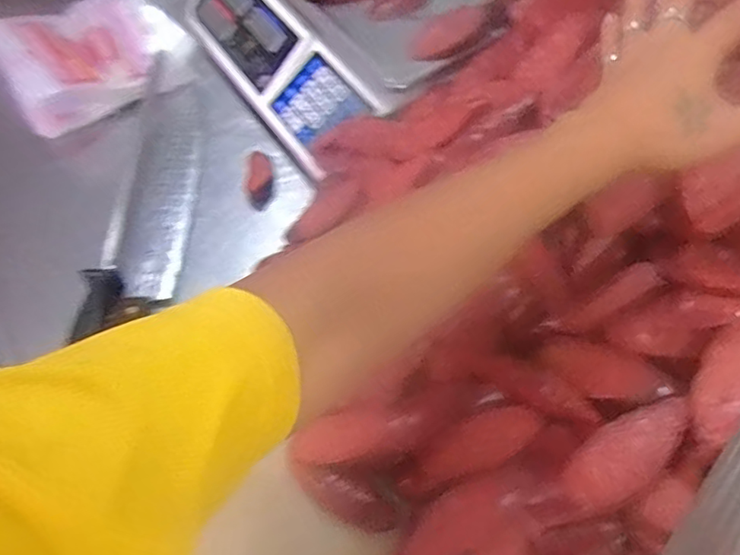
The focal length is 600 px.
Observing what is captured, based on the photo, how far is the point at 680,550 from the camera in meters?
0.269

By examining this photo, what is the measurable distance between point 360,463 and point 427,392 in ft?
0.230

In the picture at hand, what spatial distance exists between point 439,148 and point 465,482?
0.868 ft

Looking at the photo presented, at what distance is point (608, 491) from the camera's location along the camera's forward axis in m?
0.370

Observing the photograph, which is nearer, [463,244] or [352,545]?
[463,244]

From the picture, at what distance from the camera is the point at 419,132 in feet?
1.680

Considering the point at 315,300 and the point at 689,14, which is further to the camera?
the point at 689,14

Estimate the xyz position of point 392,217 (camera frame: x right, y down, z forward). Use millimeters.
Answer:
(11, -30, 296)

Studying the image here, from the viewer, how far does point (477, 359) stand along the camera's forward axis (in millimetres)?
425

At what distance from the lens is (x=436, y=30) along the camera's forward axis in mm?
585

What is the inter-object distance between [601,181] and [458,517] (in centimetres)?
24.0

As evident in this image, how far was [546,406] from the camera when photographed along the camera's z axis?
39.1cm

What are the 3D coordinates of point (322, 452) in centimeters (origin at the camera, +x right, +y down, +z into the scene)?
(-3.4, 12.8, 44.0)

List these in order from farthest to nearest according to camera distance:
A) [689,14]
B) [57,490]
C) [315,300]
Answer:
[689,14] → [315,300] → [57,490]

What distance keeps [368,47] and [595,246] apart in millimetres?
308

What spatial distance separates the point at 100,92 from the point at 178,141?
0.304ft

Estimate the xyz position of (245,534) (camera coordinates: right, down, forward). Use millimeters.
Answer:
(-88, 183, 432)

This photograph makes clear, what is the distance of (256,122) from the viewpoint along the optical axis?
0.690m

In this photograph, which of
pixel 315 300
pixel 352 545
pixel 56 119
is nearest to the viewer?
pixel 315 300

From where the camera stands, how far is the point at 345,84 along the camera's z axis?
607 millimetres

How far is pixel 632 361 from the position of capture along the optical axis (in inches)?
15.06

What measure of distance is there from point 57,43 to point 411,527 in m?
0.619

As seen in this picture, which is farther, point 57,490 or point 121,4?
point 121,4
